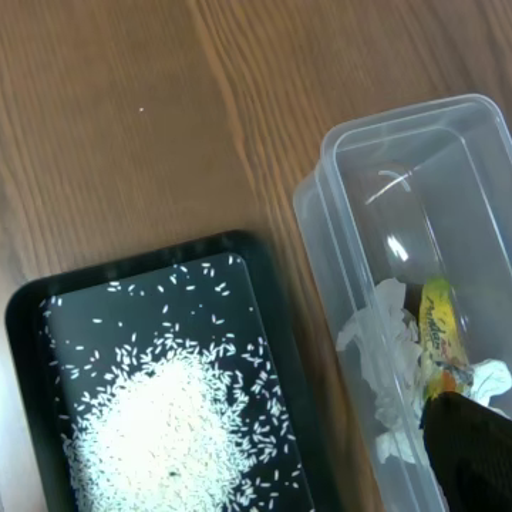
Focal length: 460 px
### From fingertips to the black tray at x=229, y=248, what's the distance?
27.5 cm

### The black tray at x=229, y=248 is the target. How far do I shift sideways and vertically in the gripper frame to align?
right 2.2 cm / down 8.3 cm

